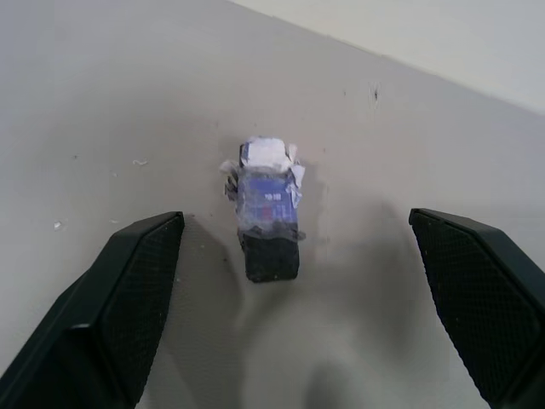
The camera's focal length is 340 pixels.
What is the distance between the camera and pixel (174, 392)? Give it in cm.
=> 8.3
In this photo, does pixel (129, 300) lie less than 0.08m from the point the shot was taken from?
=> yep
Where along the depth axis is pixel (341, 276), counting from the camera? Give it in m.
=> 0.103
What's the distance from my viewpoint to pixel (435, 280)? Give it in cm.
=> 8.7
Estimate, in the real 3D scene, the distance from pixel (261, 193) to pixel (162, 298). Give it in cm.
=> 3.9
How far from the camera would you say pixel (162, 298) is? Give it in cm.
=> 7.9
